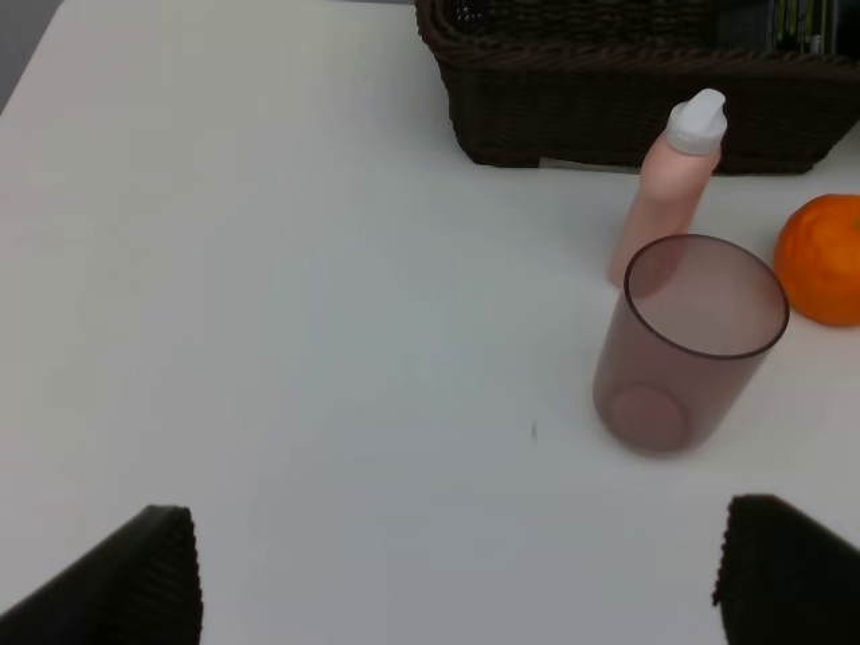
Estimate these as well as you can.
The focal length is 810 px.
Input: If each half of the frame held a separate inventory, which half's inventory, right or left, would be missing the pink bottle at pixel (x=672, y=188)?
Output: Left
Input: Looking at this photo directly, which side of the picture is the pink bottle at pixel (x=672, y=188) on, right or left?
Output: Right
